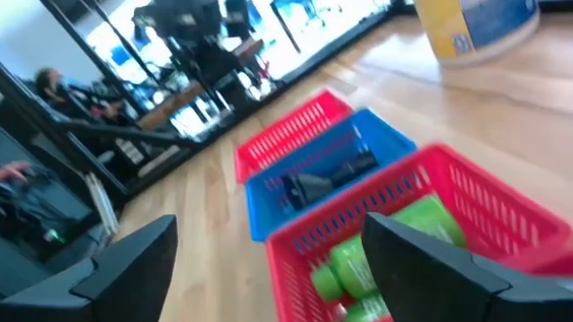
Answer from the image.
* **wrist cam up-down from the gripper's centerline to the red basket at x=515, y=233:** Down 41 millimeters
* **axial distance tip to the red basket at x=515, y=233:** 70 millimeters
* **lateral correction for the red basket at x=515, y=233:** Right 144 millimeters
